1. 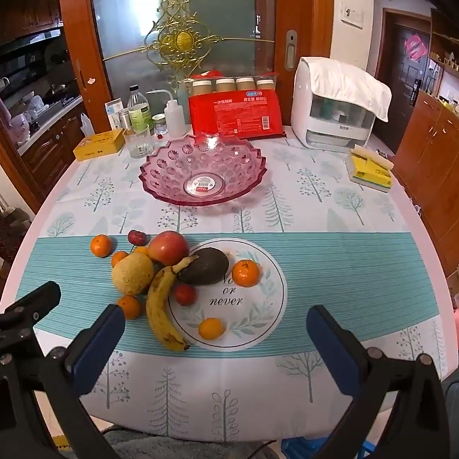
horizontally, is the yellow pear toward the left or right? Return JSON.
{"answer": "left"}
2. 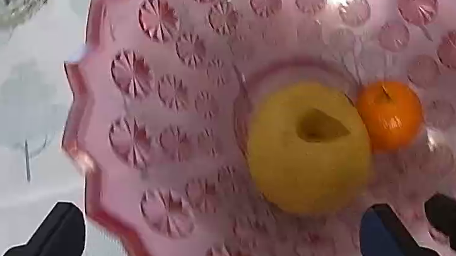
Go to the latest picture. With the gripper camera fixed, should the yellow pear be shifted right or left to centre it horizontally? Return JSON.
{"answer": "left"}
